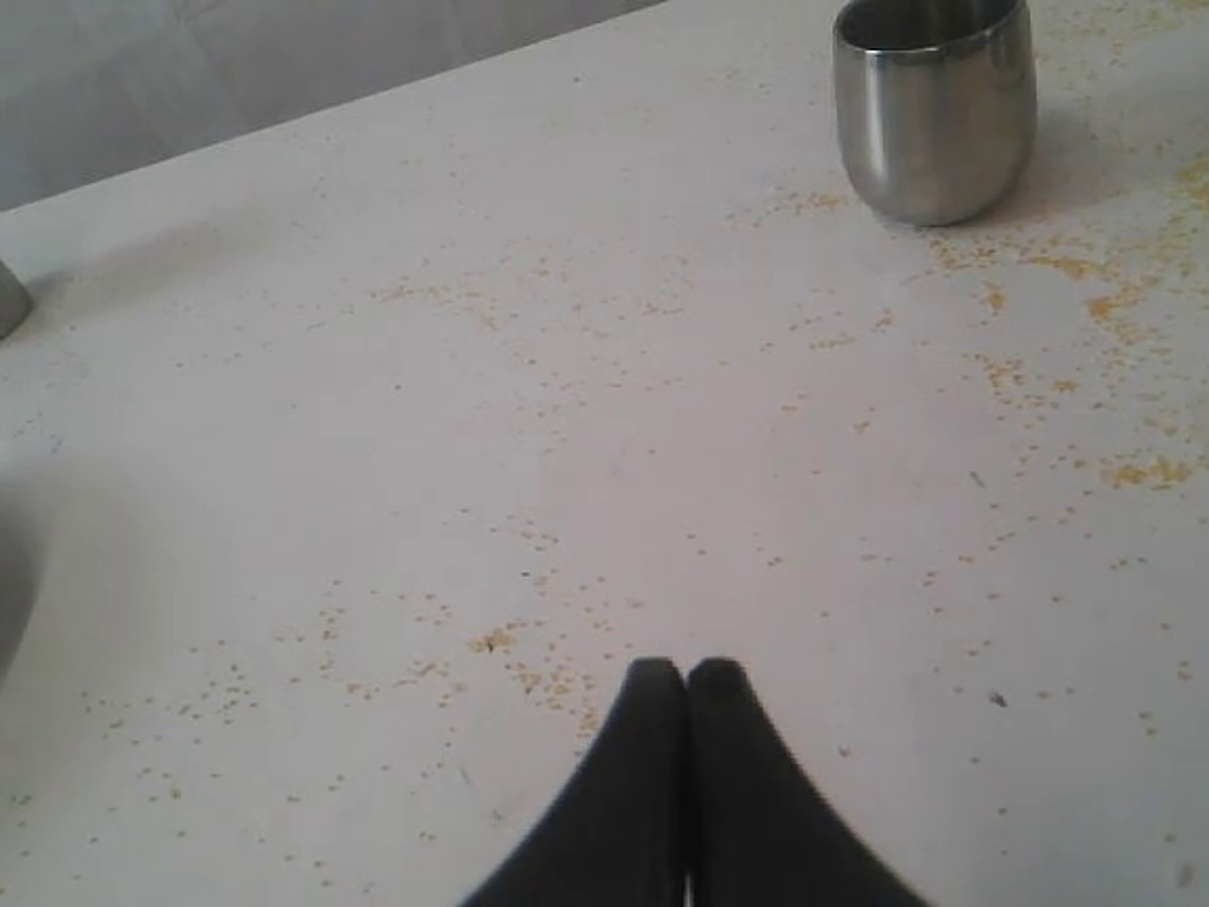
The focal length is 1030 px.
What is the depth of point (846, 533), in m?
0.305
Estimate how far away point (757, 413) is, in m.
0.355
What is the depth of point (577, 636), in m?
0.301
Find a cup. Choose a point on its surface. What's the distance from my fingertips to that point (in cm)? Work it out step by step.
Where the fingertips would meet: pixel (683, 734), depth ≈ 12.0 cm
Cup: pixel (936, 83), depth ≈ 35.8 cm
Forward = object depth - fingertip depth = 35.8 - 12.0 = 23.8 cm
Right of the fingertips ≈ 9.0 cm
Down from the fingertips ≈ -16.1 cm
Straight-line distance = sqrt(forward^2 + right^2 + down^2) = sqrt(23.8^2 + 9.0^2 + (-16.1)^2) = 30.1 cm
